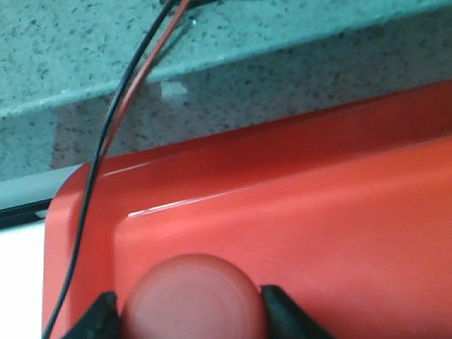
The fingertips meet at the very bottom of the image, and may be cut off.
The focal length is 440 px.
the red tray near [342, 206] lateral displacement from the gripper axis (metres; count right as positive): +0.071
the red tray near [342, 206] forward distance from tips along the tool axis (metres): 0.100
